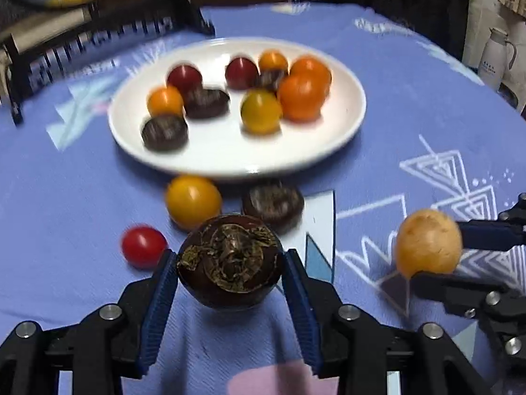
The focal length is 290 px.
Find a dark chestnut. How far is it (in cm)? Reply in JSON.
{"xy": [231, 267], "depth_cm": 10.5}
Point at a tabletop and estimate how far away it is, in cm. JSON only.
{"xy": [20, 229], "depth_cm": 21.6}
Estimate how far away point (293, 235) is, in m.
0.194
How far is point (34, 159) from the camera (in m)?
0.289
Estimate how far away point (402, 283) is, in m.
0.157
